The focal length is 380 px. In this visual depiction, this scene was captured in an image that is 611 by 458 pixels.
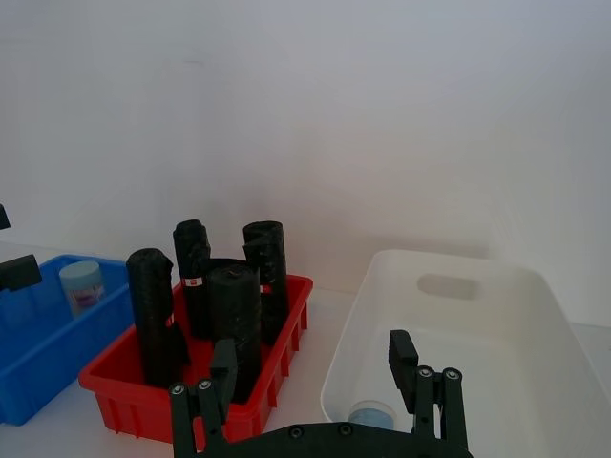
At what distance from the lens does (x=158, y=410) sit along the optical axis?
13.55 inches

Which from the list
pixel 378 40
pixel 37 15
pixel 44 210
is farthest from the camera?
pixel 44 210

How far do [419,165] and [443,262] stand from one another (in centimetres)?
13.5

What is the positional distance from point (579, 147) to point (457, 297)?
0.759 ft

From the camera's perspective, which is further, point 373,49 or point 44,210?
point 44,210

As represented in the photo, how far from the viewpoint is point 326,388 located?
27.8 cm

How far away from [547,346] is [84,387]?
452 mm

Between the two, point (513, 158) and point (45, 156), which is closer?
point (513, 158)

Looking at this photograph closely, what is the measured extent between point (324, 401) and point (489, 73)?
1.354ft

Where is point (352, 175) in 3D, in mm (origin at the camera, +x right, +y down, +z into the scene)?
(71, -78, 544)

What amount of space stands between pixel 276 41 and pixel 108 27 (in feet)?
0.87

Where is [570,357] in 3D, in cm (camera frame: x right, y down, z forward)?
(23.7, 11.4, 33.1)

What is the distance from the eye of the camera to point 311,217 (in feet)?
1.93

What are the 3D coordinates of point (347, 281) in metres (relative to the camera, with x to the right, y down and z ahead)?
(0.072, 0.084, 0.614)

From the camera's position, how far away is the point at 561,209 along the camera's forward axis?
478mm

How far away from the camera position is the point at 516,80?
0.44 m

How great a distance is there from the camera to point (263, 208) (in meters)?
0.61

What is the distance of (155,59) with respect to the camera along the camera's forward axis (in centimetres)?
55.7

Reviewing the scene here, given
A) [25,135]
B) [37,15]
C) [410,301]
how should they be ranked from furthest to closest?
[25,135], [37,15], [410,301]

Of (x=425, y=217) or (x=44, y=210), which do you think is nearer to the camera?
(x=425, y=217)

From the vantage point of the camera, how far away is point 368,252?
0.58 m

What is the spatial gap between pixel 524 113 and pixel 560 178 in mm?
96

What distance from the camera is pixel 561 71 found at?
0.42 metres
